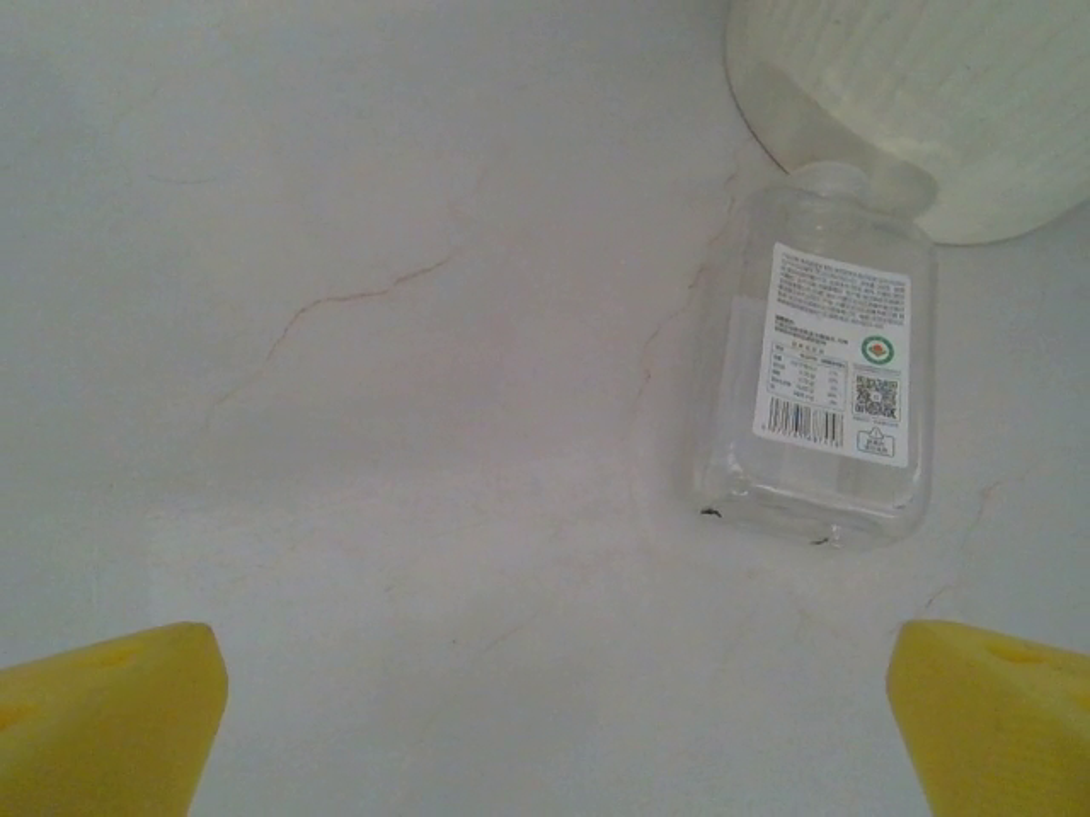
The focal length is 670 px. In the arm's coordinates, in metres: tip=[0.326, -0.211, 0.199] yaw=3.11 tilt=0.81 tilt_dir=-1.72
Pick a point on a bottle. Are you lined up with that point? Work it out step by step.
Bottle: pixel (814, 373)
Going straight down, the gripper lands at: (500, 654)
Error right in the image ≈ 0.117 m
Error up in the image ≈ 0.101 m
Image right, in the arm's axes = (cos(yaw), sin(yaw)) = (cos(3.11), sin(3.11)) = (-1.000, 0.032)
Image up, in the arm's axes = (-sin(yaw), cos(yaw)) = (-0.032, -1.000)
Move = error right × image right + error up × image up = 0.117 × (-1.000, 0.032) + 0.101 × (-0.032, -1.000) = (-0.120, -0.097) m
Goal = tip + move = (0.326, -0.211) + (-0.120, -0.097) = (0.206, -0.308) m
Distance to move = √((-0.120)² + (-0.097)²) = 0.154 m
Lined up (within 0.02 m)? 0.154 ≥ 0.02, so no
